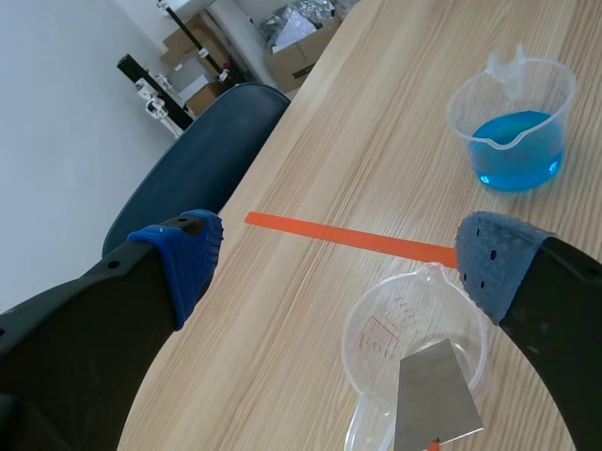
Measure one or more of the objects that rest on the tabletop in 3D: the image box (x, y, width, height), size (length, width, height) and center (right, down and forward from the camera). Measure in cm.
cup with blue liquid: [448, 44, 129, 148], [9.1, 8.8, 8.1], [19.1, -8.3, 33.1] cm

